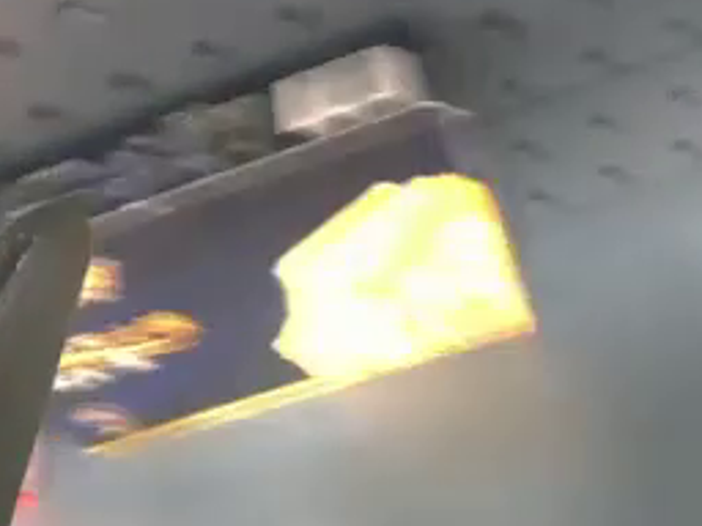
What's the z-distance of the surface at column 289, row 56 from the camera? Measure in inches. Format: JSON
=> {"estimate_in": 10.0}
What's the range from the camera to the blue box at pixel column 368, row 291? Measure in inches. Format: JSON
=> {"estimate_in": 10.9}
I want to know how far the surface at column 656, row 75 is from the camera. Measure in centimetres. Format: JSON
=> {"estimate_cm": 28.0}
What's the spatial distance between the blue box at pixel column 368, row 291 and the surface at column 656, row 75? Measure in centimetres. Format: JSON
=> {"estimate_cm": 11.2}
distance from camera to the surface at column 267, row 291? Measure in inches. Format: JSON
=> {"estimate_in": 10.6}
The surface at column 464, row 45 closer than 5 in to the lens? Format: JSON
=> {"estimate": false}
